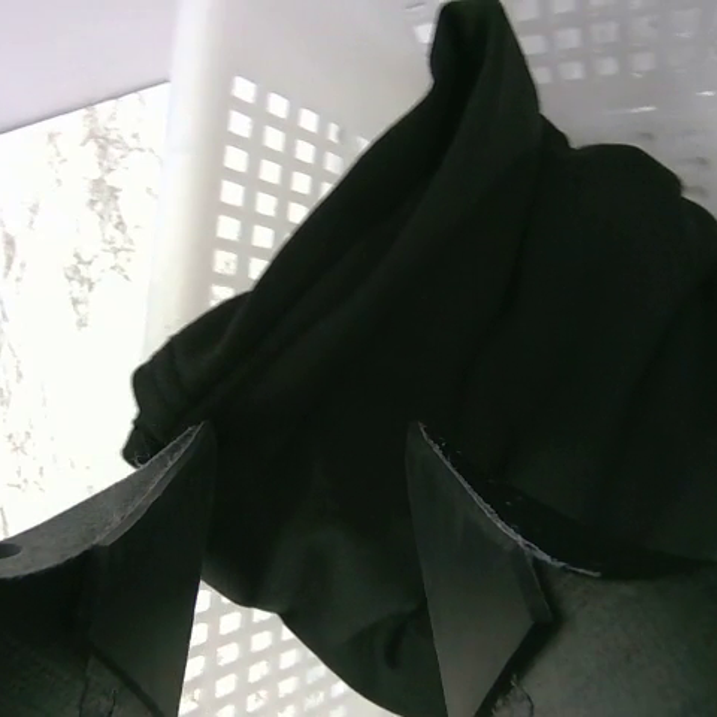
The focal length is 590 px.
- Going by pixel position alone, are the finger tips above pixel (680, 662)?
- Yes
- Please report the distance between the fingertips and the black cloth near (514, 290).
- About 2.9 in
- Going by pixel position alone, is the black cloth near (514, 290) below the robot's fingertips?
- No
